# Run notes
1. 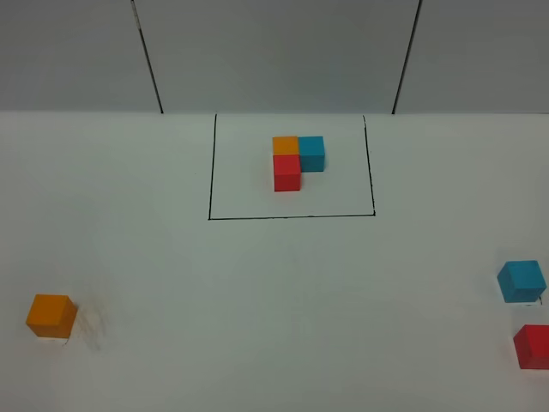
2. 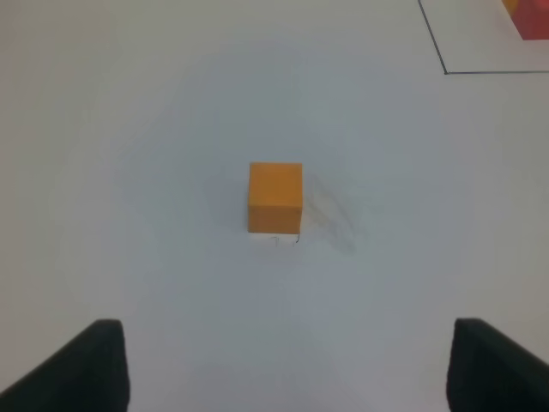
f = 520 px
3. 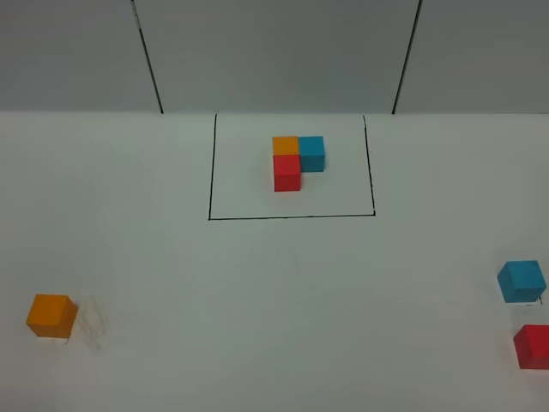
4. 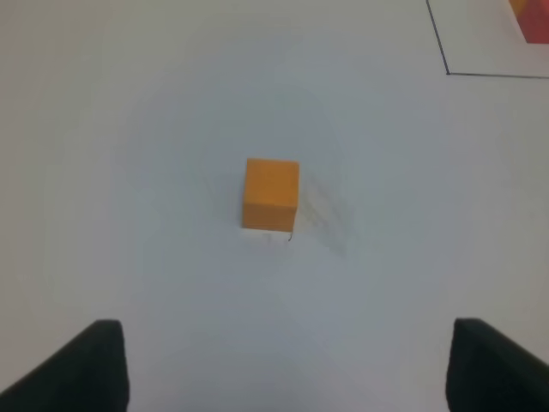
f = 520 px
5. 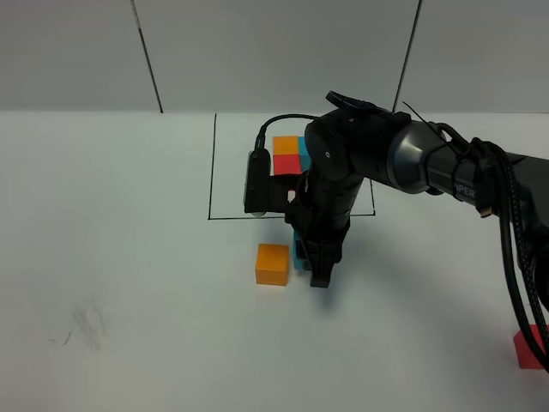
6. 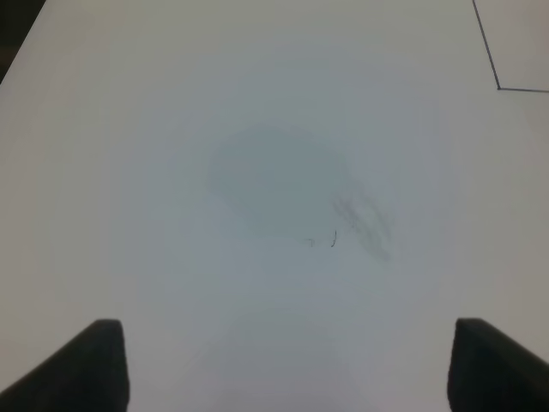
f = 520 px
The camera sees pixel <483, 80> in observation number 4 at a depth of 49.3 cm.
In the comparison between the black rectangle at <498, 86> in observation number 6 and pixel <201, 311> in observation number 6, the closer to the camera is pixel <201, 311> in observation number 6.
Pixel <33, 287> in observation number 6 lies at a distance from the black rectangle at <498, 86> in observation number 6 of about 43.2 cm.
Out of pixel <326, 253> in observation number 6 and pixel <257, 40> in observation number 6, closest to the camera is pixel <326, 253> in observation number 6.
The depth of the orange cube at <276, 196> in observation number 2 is 36.0 cm.
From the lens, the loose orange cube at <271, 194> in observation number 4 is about 35.9 cm away.
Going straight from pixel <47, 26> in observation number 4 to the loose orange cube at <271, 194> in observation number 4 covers 31.1 cm.
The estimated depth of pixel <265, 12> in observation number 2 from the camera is 55.5 cm.
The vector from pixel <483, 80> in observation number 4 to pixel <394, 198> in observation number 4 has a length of 16.6 cm.
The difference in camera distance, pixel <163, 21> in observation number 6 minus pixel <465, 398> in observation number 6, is 43.1 cm.
